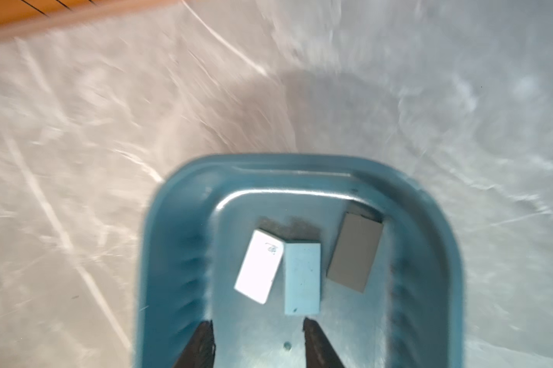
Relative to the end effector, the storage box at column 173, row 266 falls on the left.
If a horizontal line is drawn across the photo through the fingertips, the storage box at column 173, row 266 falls above it.
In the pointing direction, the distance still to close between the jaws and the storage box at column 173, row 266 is 7.3 cm.
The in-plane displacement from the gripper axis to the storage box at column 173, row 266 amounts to 5.9 cm to the left and 3.5 cm down.
